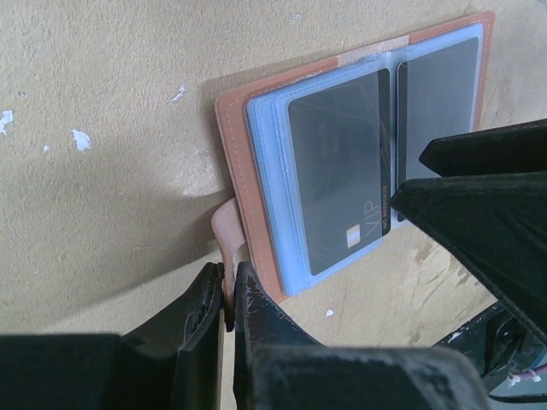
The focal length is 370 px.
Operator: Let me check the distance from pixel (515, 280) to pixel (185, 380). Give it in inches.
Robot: 4.9
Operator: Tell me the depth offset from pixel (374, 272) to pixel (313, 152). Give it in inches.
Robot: -2.9
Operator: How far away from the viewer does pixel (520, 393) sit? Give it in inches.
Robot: 17.5
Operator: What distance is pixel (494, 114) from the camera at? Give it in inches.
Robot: 9.3
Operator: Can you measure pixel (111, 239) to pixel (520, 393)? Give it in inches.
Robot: 20.2
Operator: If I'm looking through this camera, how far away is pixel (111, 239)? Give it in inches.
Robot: 5.3
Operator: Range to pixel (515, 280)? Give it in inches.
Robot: 5.1
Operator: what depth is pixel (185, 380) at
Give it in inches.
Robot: 1.8
